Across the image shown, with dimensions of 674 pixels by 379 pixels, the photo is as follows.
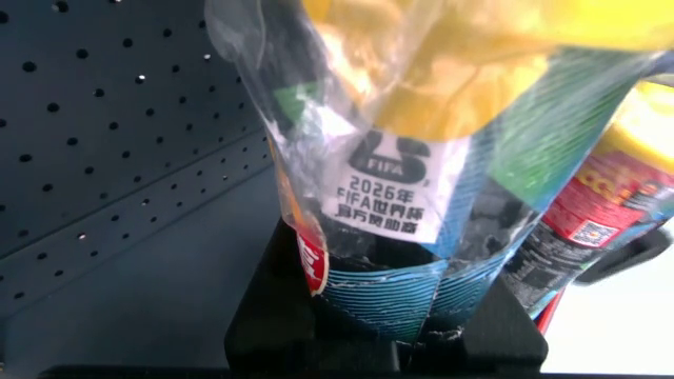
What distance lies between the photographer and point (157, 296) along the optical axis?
26.7cm

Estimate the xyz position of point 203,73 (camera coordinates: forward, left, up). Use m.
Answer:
(0.251, 0.098, 0.089)

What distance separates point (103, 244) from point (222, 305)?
10.5 cm

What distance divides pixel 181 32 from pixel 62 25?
0.211 ft

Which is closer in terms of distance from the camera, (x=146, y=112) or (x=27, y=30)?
(x=27, y=30)

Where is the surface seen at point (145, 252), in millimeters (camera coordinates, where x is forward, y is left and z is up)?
(288, 161, -49)

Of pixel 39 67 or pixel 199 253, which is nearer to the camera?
pixel 39 67

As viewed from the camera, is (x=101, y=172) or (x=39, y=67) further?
(x=101, y=172)

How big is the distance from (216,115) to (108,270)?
15.1 centimetres

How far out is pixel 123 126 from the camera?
0.231m

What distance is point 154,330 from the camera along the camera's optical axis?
252 mm

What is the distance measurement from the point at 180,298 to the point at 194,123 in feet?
0.454

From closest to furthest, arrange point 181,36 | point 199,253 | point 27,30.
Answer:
1. point 27,30
2. point 181,36
3. point 199,253

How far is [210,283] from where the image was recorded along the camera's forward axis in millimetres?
282

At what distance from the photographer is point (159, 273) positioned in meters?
0.279

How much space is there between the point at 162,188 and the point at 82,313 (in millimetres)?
107

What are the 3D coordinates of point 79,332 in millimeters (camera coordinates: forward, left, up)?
(241, 182, -98)

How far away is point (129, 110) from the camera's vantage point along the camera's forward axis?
0.744 feet

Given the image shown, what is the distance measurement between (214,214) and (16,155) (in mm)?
154

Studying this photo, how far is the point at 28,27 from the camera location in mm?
167

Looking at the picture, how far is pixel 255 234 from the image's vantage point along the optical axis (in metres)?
0.321

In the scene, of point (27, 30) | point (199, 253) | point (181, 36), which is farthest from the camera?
point (199, 253)

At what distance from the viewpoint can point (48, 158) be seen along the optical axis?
0.208m
